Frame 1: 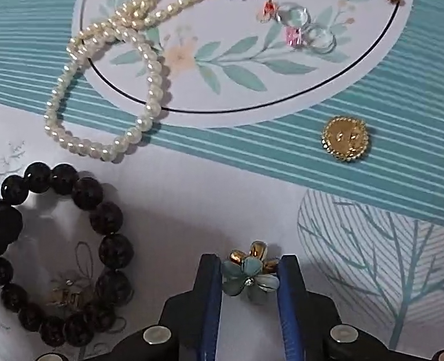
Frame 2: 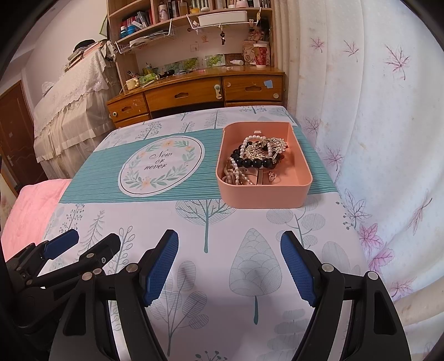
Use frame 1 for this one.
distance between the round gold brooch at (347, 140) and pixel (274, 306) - 7.3 cm
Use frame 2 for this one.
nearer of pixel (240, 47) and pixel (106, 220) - Pixel (106, 220)
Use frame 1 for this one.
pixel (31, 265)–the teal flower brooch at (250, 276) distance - 11.8 cm
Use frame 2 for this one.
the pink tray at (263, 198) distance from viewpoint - 21.9 cm
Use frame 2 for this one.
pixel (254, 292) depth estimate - 16.0 cm
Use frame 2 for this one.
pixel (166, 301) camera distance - 15.7 cm
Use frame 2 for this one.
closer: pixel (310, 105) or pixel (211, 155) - Pixel (211, 155)
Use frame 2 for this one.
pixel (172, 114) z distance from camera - 95.6 cm
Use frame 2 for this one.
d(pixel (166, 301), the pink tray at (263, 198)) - 17.7 cm
